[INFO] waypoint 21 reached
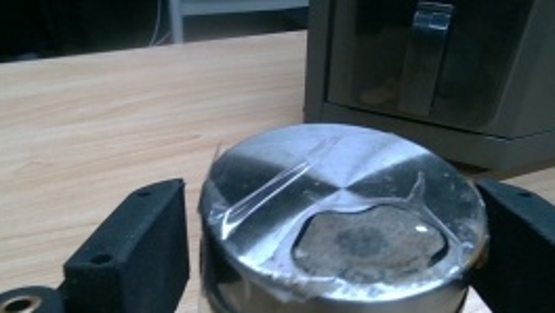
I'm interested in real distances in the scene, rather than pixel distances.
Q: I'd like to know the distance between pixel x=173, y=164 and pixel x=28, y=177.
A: 2.8 inches.
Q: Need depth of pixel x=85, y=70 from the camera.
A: 12.9 inches.
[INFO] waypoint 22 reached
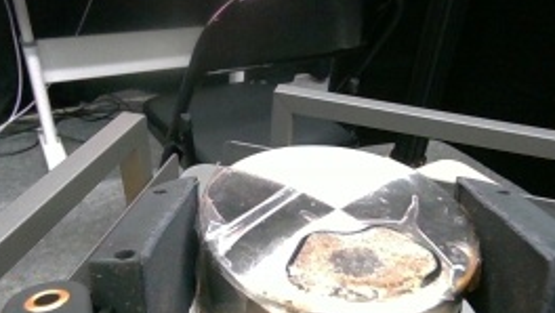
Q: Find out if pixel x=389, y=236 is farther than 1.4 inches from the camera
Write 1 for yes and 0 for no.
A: 1
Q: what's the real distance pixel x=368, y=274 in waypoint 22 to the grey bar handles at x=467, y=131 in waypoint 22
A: 8.1 inches.
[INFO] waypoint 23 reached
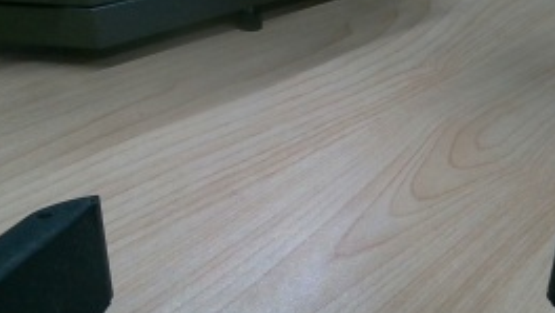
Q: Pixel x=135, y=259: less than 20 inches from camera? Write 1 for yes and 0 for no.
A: 1
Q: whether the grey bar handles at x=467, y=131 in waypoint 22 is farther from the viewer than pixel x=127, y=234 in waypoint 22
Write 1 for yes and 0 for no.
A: 1
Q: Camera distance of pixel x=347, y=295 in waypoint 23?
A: 6.7 inches.
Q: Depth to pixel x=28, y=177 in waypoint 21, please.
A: 8.9 inches.
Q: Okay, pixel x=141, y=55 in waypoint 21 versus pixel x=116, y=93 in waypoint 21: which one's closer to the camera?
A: Pixel x=116, y=93 in waypoint 21.
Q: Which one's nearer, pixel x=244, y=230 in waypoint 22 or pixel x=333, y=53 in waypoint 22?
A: Pixel x=244, y=230 in waypoint 22.
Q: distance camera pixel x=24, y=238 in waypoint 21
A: 7.5 inches.
